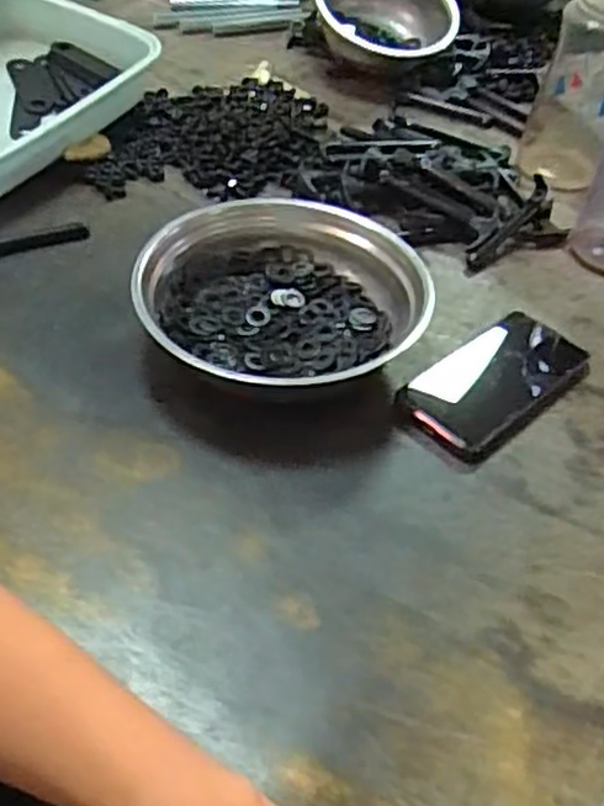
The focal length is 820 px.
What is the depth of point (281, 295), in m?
0.606
